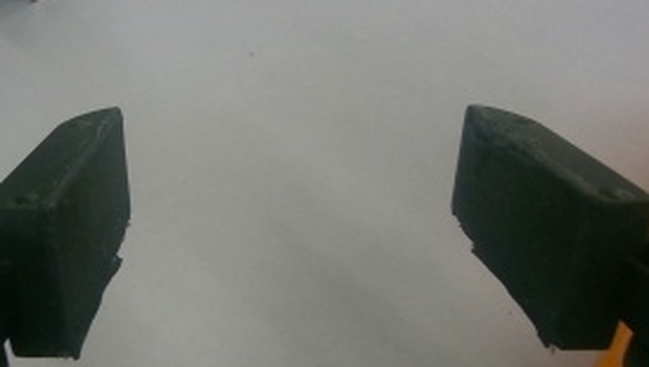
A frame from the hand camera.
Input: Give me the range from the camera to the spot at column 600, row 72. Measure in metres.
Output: around 0.194 metres
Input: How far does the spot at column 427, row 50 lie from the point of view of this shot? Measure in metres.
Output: around 0.202 metres
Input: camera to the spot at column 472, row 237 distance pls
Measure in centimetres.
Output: around 10.1 centimetres
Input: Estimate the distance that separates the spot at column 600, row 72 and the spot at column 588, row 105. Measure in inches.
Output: around 0.7 inches
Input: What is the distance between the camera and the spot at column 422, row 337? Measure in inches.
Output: around 6.0 inches
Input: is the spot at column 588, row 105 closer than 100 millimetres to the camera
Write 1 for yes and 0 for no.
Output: 0
